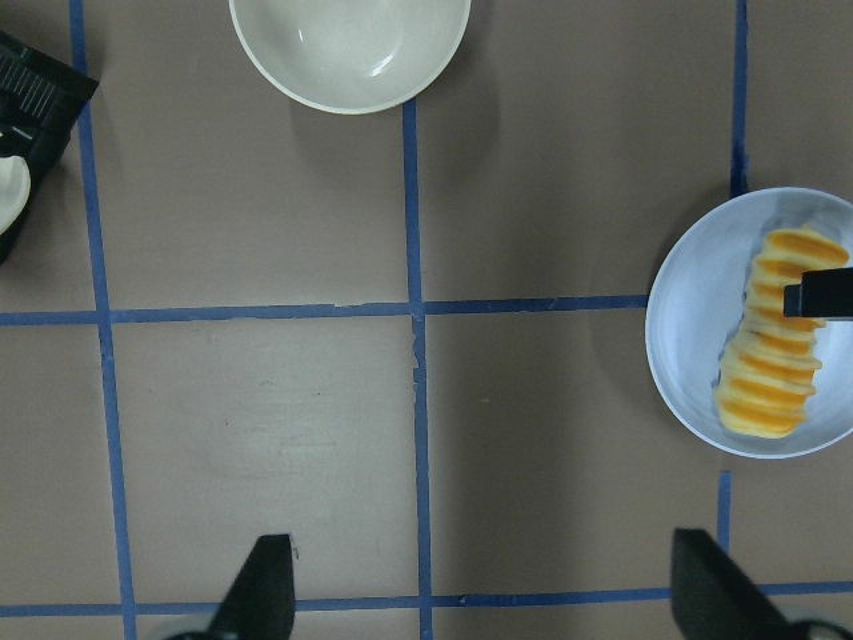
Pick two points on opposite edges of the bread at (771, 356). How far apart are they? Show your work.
Real size ≈ 15.3 cm
Edges: (753, 434), (804, 227)
Size in pixels = √((804 - 753)² + (434 - 227)²) = 213 px
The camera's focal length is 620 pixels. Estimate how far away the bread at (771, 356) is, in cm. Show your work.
Depth = focal length × real size / size in pixels = 620 × 15.3 / 213 = 44.5 cm
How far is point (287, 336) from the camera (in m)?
0.477
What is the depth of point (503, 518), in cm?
49.5
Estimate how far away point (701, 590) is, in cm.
12.9
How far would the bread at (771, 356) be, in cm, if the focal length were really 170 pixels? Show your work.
Depth = focal length × real size / size in pixels = 170 × 15.3 / 213 = 12.2 cm
